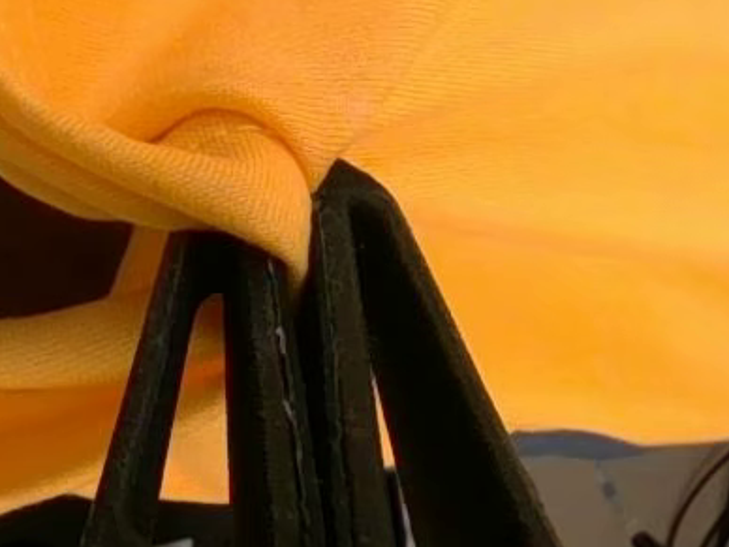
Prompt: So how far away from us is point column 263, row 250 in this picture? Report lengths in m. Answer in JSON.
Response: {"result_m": 0.116}

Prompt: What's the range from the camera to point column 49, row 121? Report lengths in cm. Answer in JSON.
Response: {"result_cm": 11.7}

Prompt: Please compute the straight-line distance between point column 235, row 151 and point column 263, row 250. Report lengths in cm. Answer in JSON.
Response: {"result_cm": 1.4}

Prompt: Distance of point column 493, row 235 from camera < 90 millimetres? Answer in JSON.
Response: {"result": false}

